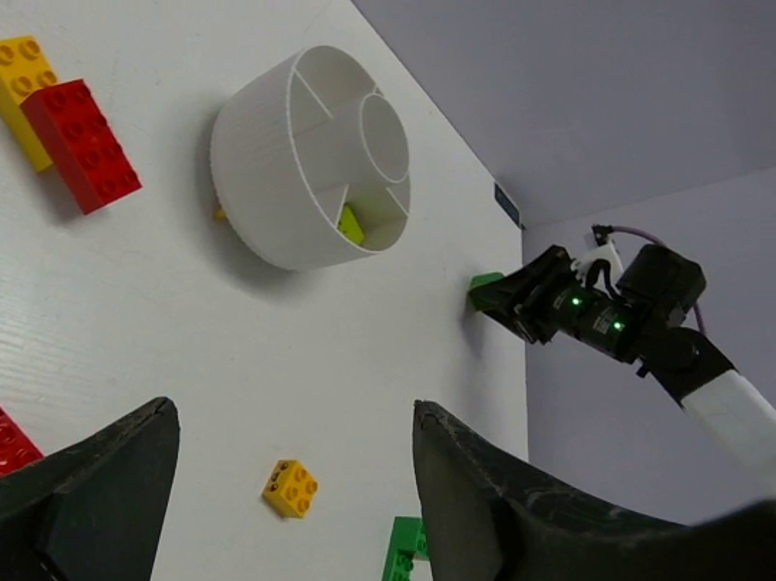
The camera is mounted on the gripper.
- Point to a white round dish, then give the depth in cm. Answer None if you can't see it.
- (273,174), 35.6 cm
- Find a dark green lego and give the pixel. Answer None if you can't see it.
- (485,279)
